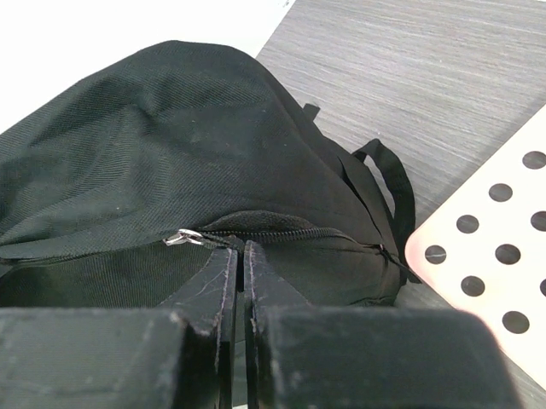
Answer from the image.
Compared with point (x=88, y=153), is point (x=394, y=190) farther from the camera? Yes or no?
yes
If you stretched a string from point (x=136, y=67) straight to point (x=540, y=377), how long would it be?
around 0.383 metres
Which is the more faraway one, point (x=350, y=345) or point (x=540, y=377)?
point (x=540, y=377)
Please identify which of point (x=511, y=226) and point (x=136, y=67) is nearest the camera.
point (x=136, y=67)
